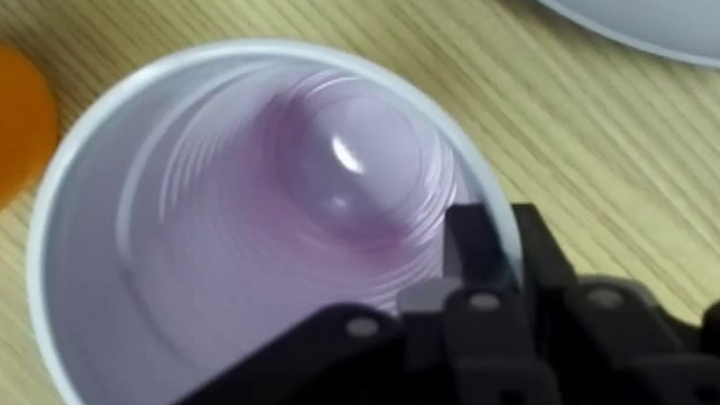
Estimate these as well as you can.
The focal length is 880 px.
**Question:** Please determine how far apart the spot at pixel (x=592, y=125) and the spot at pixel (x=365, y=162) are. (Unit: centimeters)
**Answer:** 8 cm

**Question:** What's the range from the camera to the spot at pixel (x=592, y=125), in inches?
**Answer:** 11 in

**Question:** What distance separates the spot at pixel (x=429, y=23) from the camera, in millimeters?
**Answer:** 282 mm

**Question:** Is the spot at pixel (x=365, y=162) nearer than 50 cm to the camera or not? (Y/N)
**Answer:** Y

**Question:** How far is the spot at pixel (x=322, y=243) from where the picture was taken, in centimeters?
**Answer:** 27 cm

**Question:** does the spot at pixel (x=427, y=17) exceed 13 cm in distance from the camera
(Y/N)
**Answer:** Y

